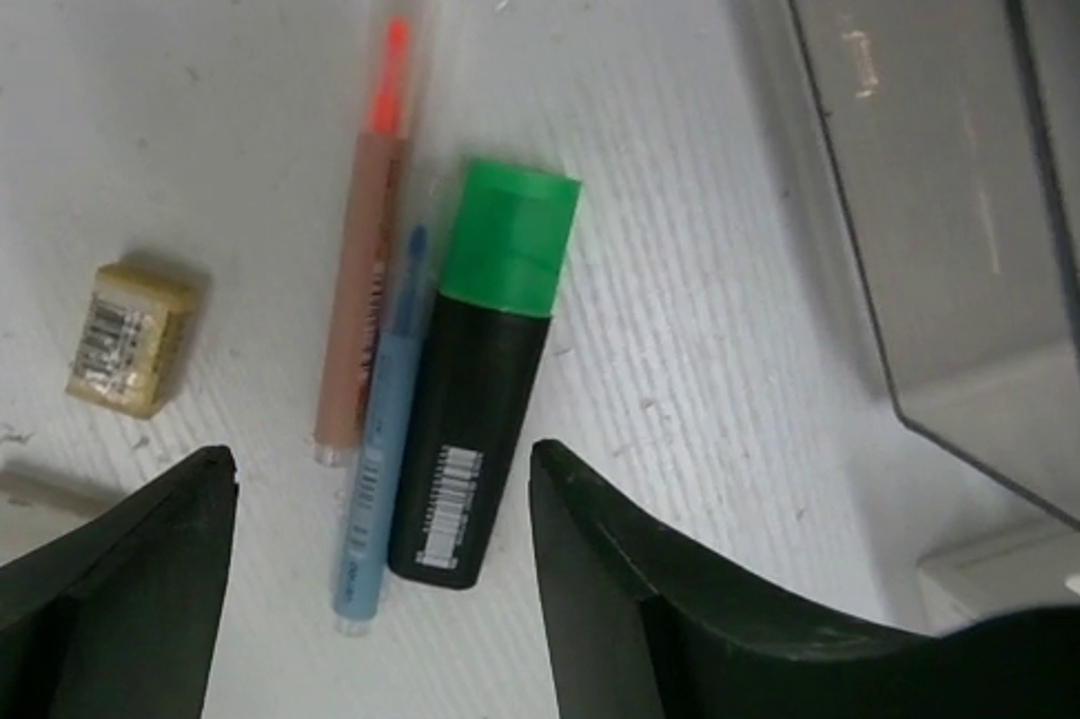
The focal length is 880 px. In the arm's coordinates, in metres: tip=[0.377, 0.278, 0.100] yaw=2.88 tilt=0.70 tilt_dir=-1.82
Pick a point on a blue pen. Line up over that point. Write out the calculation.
Blue pen: pixel (400, 342)
Going straight down, the gripper lands at: (393, 385)
Error right in the image ≈ 0.001 m
Error up in the image ≈ 0.011 m
Image right, in the arm's axes = (cos(yaw), sin(yaw)) = (cos(2.88), sin(2.88)) = (-0.966, 0.259)
Image up, in the arm's axes = (-sin(yaw), cos(yaw)) = (-0.259, -0.966)
Move = error right × image right + error up × image up = 0.001 × (-0.966, 0.259) + 0.011 × (-0.259, -0.966) = (-0.004, -0.010) m
Goal = tip + move = (0.377, 0.278) + (-0.004, -0.010) = (0.373, 0.268) m
Distance to move = √((-0.004)² + (-0.010)²) = 0.011 m
Lined up before moving (within 0.02 m)? 0.011 < 0.02, so yes
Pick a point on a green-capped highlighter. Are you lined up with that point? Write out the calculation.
Green-capped highlighter: pixel (513, 220)
Going straight down, the gripper lands at: (393, 385)
Error right in the image ≈ 0.028 m
Error up in the image ≈ 0.040 m
Image right, in the arm's axes = (cos(yaw), sin(yaw)) = (cos(2.88), sin(2.88)) = (-0.966, 0.259)
Image up, in the arm's axes = (-sin(yaw), cos(yaw)) = (-0.259, -0.966)
Move = error right × image right + error up × image up = 0.028 × (-0.966, 0.259) + 0.040 × (-0.259, -0.966) = (-0.037, -0.031) m
Goal = tip + move = (0.377, 0.278) + (-0.037, -0.031) = (0.340, 0.247) m
Distance to move = √((-0.037)² + (-0.031)²) = 0.048 m
Lined up (within 0.02 m)? 0.048 ≥ 0.02, so no
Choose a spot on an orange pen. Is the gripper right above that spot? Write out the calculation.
Orange pen: pixel (380, 154)
Going straight down, the gripper lands at: (393, 385)
Error right in the image ≈ -0.002 m
Error up in the image ≈ 0.054 m
Image right, in the arm's axes = (cos(yaw), sin(yaw)) = (cos(2.88), sin(2.88)) = (-0.966, 0.259)
Image up, in the arm's axes = (-sin(yaw), cos(yaw)) = (-0.259, -0.966)
Move = error right × image right + error up × image up = -0.002 × (-0.966, 0.259) + 0.054 × (-0.259, -0.966) = (-0.012, -0.053) m
Goal = tip + move = (0.377, 0.278) + (-0.012, -0.053) = (0.365, 0.225) m
Distance to move = √((-0.012)² + (-0.053)²) = 0.054 m
Lined up (within 0.02 m)? 0.054 ≥ 0.02, so no
